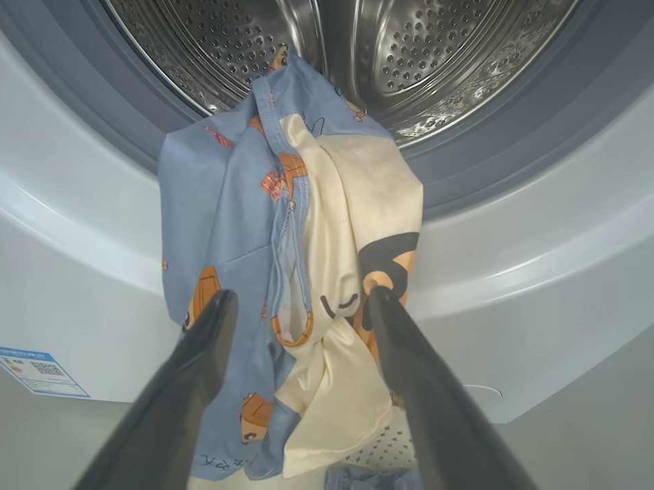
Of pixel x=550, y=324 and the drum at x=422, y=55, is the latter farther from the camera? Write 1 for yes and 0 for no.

1

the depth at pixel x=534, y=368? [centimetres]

Approximately 32.3cm.

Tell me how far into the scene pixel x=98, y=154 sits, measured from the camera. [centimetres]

Pixel x=98, y=154 sits about 16.9cm away.

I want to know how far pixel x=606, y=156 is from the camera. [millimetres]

181mm.

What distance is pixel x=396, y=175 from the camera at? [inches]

It's 7.6in away.

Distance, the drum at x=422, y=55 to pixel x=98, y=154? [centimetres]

Estimated: 41.1cm.

